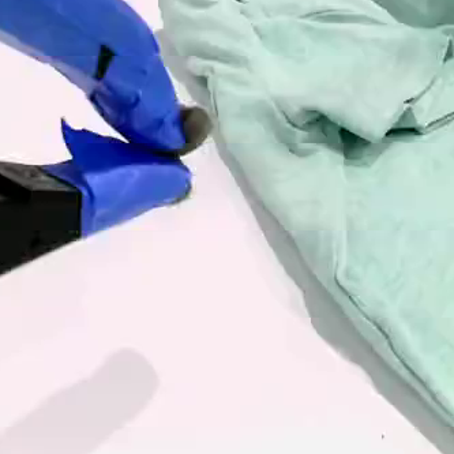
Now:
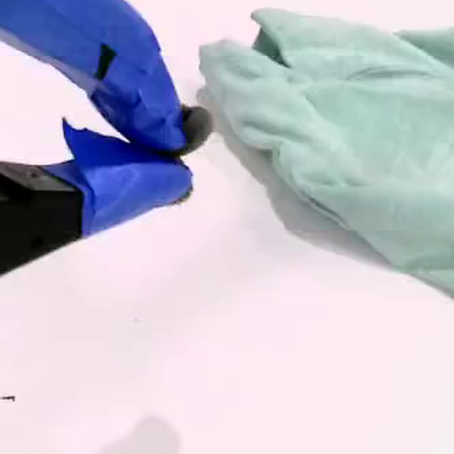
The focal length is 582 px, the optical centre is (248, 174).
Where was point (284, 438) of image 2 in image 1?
[219, 381]
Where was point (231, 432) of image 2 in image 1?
[156, 377]
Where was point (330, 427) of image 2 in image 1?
[273, 369]
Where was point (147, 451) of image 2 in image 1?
[53, 398]
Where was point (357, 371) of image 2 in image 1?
[305, 315]
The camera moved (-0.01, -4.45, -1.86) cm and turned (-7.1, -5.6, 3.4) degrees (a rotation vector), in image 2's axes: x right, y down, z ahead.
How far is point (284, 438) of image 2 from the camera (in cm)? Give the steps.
Match in image 1: (219, 381)
Lens distortion: too large to triangulate
Depth by eye ≈ 16.6 cm
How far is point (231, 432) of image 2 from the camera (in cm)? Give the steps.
Match in image 1: (156, 377)
Lens distortion: too large to triangulate
Depth by eye ≈ 17.0 cm
